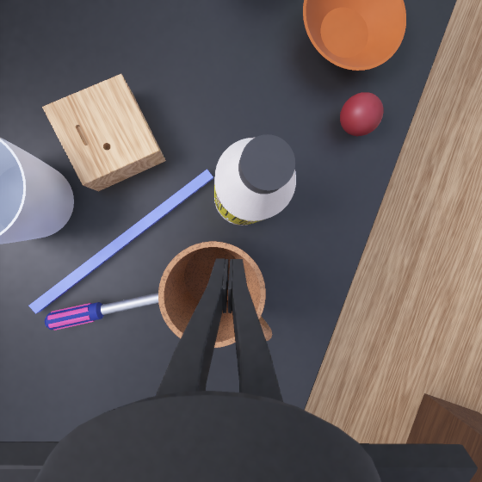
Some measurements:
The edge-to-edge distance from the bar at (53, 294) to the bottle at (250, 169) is 7 mm.
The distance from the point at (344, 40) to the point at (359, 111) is 91 mm.
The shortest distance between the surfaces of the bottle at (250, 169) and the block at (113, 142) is 56 mm.
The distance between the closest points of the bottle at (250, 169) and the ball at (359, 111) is 95 mm.
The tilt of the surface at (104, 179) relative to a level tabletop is 89 degrees.
